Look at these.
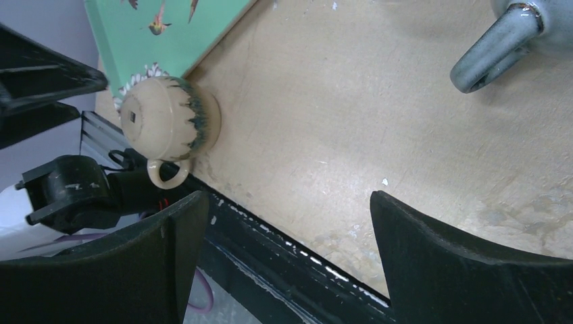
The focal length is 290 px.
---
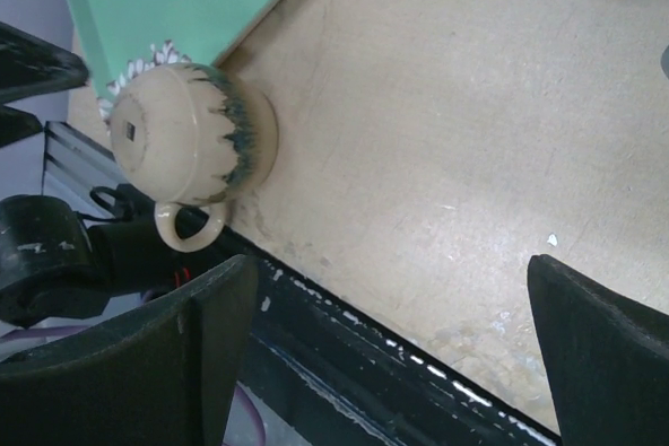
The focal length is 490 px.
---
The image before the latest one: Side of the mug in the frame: left.
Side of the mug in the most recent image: left.
